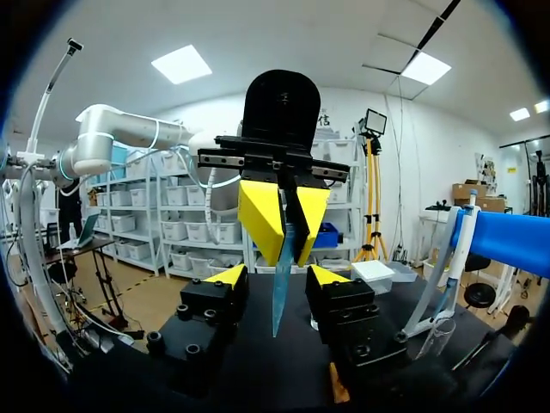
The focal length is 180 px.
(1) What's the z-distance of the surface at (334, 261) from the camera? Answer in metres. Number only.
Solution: 1.86
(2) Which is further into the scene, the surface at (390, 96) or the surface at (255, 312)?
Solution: surface at (390, 96)
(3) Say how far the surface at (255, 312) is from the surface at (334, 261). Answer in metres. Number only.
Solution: 1.65
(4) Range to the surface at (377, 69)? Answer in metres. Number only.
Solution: 1.60
